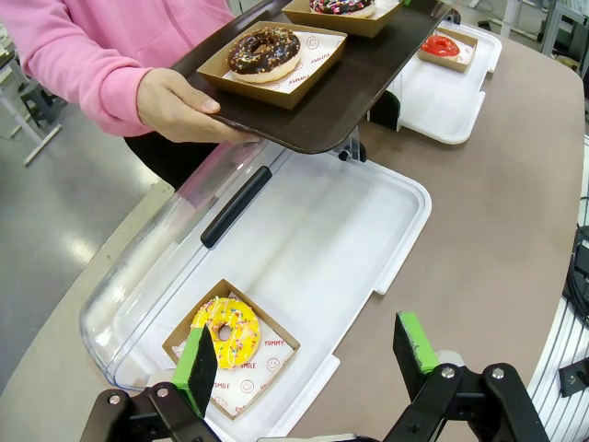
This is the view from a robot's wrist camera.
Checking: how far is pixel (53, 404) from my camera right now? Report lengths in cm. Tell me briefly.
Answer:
Pixel (53, 404) lies at roughly 121.6 centimeters from the camera.
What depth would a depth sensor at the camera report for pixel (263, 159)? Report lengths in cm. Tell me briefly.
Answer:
The camera is separated from pixel (263, 159) by 32.8 centimeters.
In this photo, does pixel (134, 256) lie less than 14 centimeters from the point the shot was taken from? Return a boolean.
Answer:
false
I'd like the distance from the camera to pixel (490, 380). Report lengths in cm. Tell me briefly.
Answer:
The depth of pixel (490, 380) is 8.4 centimeters.
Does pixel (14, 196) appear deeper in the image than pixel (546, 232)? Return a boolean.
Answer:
true
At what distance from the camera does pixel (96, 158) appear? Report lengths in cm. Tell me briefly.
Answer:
Pixel (96, 158) has a depth from the camera of 204.2 centimeters.
